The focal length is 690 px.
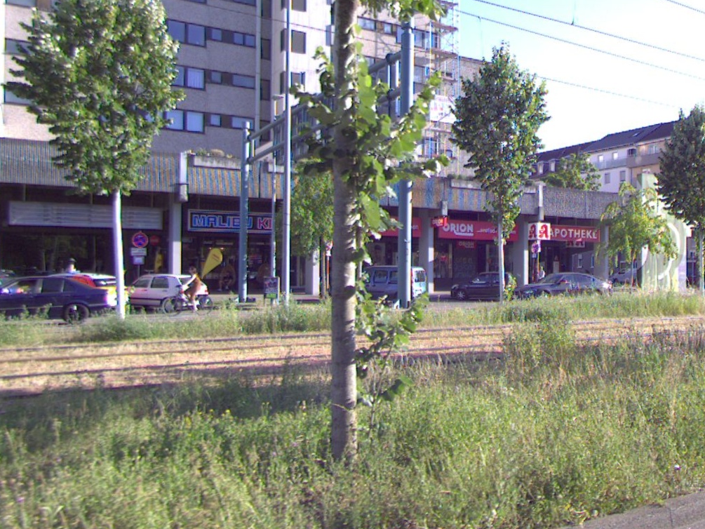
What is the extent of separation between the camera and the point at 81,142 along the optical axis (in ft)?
45.1

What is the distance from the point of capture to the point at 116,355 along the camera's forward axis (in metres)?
10.5

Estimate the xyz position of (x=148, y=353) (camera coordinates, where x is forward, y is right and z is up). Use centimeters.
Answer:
(1043, -282, -121)

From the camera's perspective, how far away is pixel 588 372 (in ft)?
22.4

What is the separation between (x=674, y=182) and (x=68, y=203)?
26.6 m

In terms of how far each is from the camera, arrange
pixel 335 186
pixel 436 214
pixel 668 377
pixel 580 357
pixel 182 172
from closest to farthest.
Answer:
pixel 335 186 → pixel 668 377 → pixel 580 357 → pixel 182 172 → pixel 436 214

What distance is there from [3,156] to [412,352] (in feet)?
88.1

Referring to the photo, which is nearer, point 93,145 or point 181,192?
point 93,145

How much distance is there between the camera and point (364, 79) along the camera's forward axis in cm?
479

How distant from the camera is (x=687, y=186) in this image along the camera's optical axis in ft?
77.4

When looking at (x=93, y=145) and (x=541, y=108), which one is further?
(x=541, y=108)

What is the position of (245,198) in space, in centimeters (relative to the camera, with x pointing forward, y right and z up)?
(3738, -538, 331)

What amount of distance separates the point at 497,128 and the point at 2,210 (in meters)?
24.1

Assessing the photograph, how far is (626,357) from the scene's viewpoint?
800 cm

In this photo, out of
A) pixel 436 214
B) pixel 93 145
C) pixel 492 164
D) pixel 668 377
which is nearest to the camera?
pixel 668 377

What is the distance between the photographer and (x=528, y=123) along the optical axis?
19205mm

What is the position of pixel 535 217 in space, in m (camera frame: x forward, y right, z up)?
(42.44, 11.58, 2.82)

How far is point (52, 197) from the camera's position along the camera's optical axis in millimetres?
33884

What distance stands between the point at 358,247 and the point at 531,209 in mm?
40293

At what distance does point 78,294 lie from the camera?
21734 mm

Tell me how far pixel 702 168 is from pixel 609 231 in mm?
17591

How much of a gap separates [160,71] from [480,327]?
8.01 metres

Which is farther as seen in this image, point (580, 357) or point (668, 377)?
point (580, 357)
